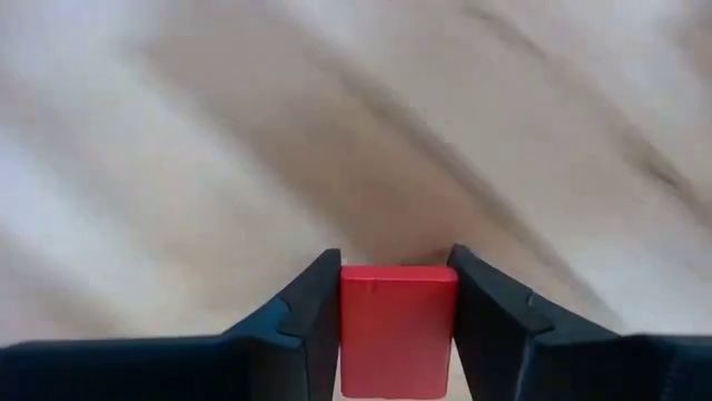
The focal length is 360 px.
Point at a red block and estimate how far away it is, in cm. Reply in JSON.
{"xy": [398, 299], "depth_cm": 8.7}
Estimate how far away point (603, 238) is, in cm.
11.2
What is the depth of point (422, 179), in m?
0.113
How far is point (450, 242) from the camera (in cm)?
11.9
